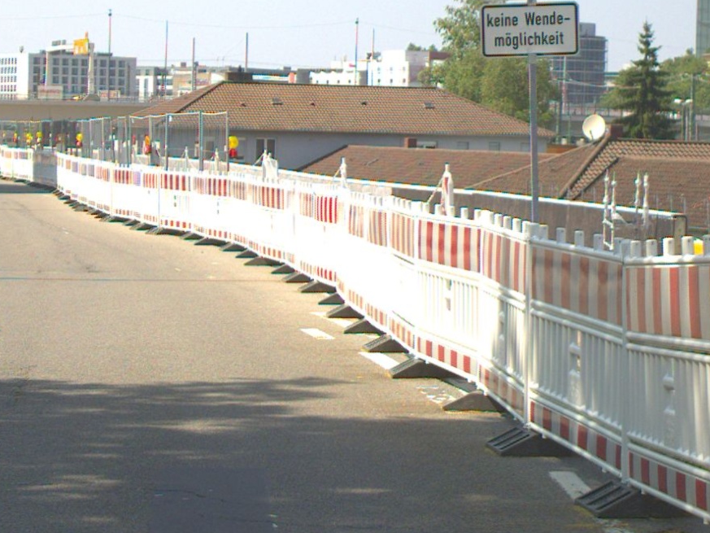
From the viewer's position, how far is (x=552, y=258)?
13.4 meters

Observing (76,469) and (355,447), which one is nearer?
(76,469)

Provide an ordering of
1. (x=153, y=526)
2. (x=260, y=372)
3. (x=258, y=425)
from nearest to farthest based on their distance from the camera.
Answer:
(x=153, y=526) < (x=258, y=425) < (x=260, y=372)

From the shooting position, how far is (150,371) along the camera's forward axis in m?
18.6

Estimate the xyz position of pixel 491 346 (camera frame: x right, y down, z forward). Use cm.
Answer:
(80, 46, 1630)

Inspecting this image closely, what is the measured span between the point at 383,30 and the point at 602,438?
4999 millimetres

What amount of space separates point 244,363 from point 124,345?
181cm

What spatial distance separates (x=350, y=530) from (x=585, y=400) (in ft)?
6.77

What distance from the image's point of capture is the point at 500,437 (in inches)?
576

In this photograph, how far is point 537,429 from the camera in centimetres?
1475

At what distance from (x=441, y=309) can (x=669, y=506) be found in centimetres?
656

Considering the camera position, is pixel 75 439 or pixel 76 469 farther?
pixel 75 439

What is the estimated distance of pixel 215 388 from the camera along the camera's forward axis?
56.9 ft

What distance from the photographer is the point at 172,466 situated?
13.2m

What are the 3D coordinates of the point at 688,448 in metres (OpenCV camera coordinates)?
(1.25, 0.68, 10.52)

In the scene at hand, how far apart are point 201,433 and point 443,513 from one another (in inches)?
127

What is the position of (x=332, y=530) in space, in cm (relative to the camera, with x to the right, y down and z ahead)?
(-9, 104, 1103)

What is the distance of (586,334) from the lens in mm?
12850

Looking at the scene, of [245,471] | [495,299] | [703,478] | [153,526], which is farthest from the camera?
[495,299]

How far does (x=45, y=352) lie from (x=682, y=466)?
1017 cm

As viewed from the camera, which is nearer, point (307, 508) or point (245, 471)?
point (307, 508)

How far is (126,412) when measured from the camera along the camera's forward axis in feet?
51.7

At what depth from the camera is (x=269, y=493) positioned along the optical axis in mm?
12246
